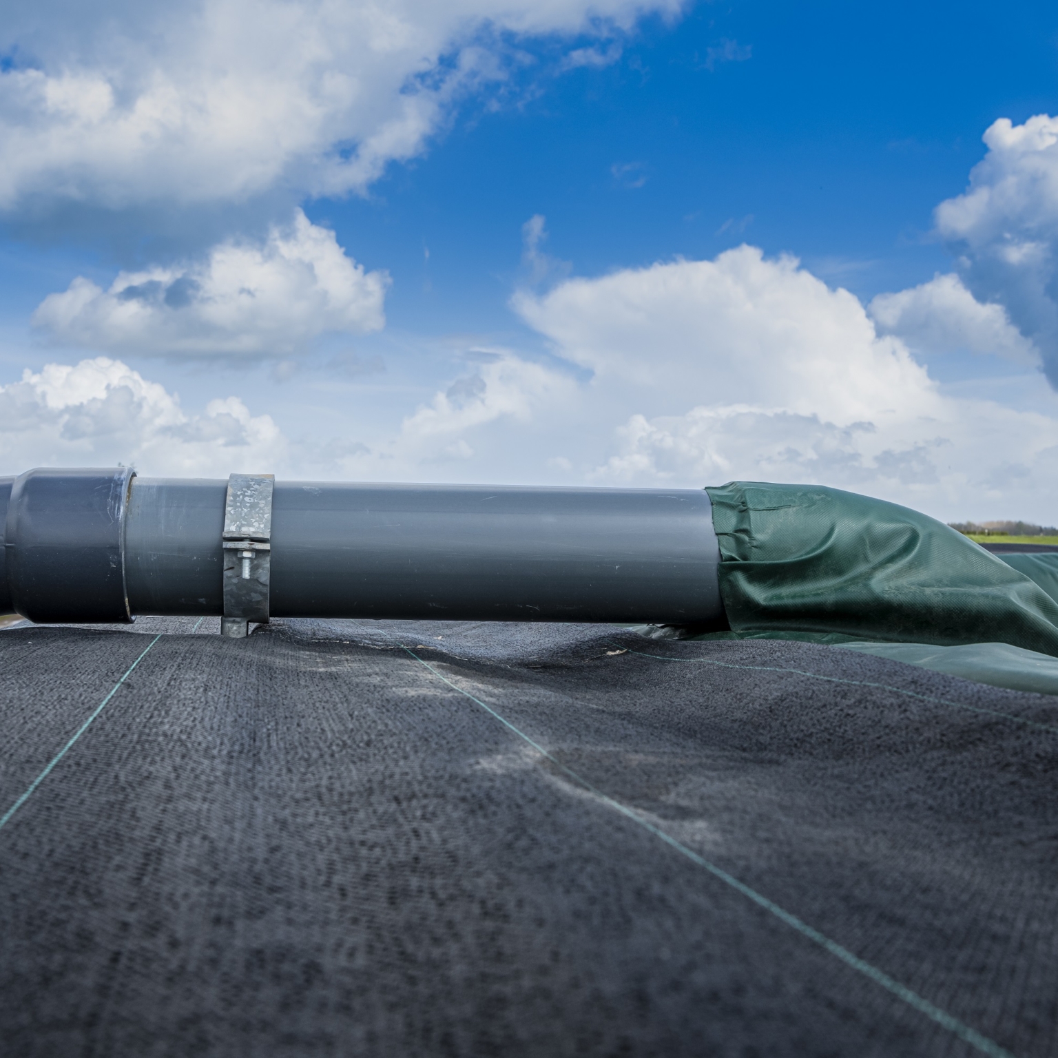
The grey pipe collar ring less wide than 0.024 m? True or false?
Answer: False.
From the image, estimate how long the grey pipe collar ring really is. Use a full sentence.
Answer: End to end, the grey pipe collar ring spans about 0.18 m.
